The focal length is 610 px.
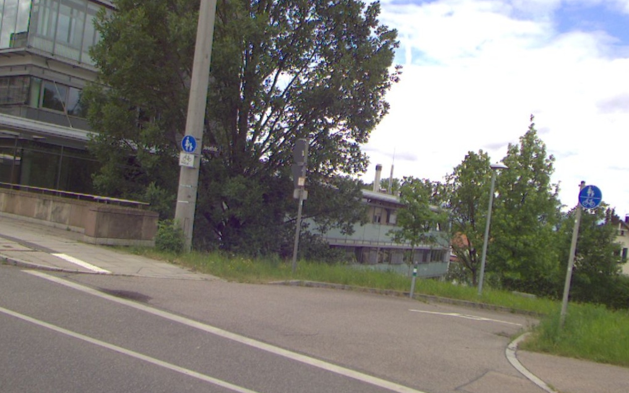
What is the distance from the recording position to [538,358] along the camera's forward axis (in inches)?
364

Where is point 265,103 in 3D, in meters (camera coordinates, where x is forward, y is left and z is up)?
(18.63, 1.47, 2.70)

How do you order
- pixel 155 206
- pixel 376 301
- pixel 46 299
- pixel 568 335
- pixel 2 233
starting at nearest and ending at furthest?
pixel 46 299
pixel 568 335
pixel 376 301
pixel 2 233
pixel 155 206

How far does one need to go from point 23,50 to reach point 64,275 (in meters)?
19.6

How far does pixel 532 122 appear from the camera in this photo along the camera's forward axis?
92.1 ft

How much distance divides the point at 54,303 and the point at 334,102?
11.2 metres

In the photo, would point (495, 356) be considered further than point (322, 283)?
No

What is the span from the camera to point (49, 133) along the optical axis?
81.8 feet

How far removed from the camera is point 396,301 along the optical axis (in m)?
14.4

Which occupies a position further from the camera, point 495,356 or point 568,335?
point 568,335

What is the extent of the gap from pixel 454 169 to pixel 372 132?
1549 cm

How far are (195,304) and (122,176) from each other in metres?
11.7

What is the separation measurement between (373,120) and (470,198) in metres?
14.8

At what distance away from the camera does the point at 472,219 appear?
3328 cm

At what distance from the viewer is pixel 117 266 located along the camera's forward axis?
1230 centimetres

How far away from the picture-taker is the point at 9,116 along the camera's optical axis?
79.4ft

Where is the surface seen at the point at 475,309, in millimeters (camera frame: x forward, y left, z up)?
(17065, -4524, -3051)

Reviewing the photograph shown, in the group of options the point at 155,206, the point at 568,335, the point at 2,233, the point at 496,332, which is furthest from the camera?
the point at 155,206

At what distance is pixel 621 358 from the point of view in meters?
9.26

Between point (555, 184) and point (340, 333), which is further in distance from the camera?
point (555, 184)

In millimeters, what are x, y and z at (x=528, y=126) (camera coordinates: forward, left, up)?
(28116, -9811, 3063)

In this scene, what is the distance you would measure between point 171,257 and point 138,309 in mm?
5664

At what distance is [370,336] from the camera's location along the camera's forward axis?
29.3 ft
